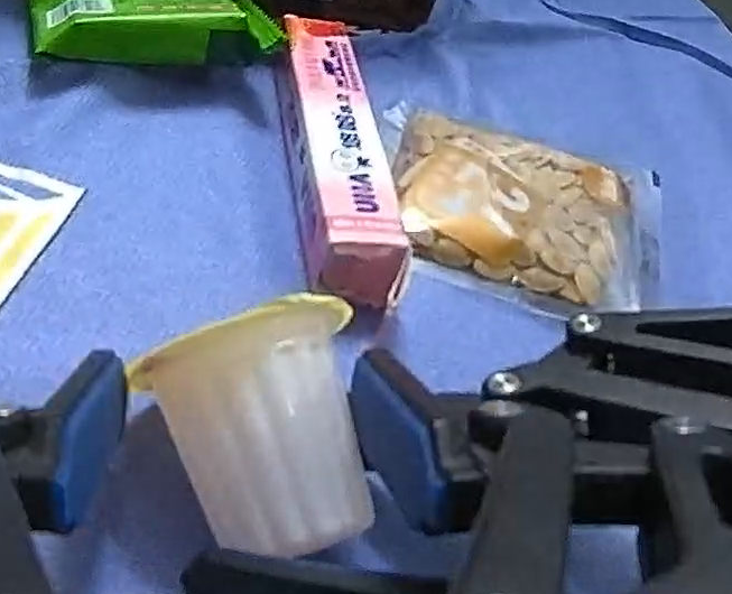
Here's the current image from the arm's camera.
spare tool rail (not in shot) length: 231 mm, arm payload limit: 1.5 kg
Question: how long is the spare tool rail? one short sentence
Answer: The spare tool rail is 231 mm long.

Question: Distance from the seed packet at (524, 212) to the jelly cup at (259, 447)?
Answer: About 5.9 inches.

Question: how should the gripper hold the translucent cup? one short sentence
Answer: Squeeze it gently around the sides below the rim, since the thin plastic could crush.

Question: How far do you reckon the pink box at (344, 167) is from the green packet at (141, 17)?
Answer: About 3.3 inches.

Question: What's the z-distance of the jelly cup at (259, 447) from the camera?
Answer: About 5.6 inches.

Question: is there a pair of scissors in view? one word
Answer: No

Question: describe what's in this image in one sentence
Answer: A gripper with blue-padded jaws is around a small translucent cup with a yellowish lid, with packaged snacks lying behind it on a blue cloth.

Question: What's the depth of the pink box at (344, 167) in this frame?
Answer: About 9.0 inches.

